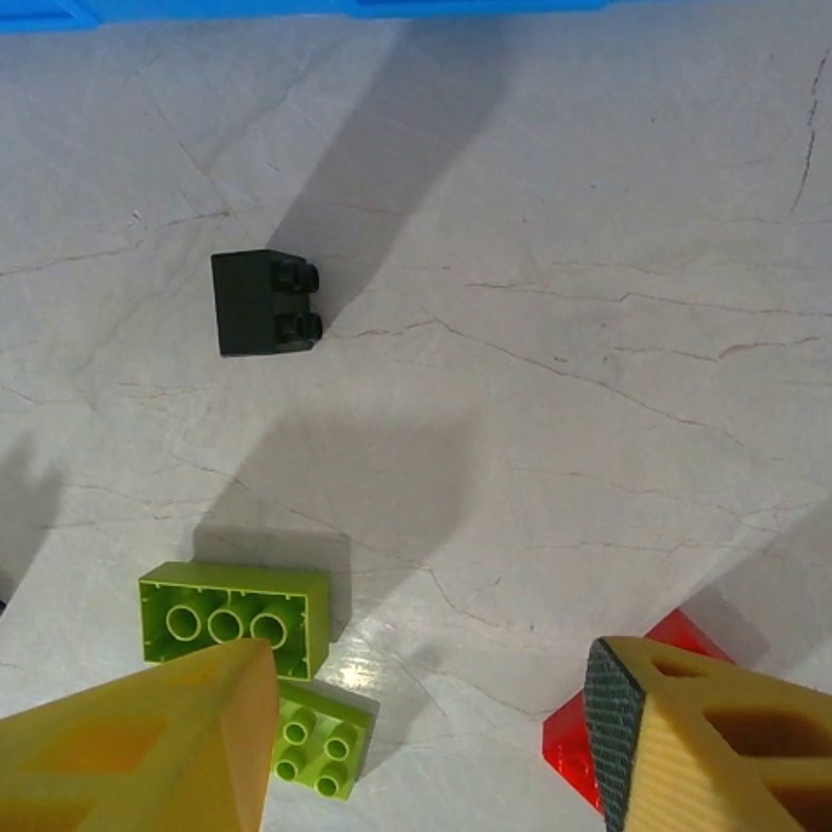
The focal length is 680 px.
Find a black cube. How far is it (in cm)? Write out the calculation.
Pixel: (266, 302)
Opposite edges: (263, 249), (273, 355)
Apparent size = √((273 - 263)² + (355 - 249)²) = 106 px
Real size ≈ 3.1 cm
Distance from the camera = focal length × real size / apparent size = 680 × 3.1 / 106 = 19.9 cm
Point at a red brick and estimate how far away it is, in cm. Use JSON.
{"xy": [572, 742], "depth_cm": 21.8}
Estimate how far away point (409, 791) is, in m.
0.25
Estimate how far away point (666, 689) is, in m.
0.07
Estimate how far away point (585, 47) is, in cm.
20.6
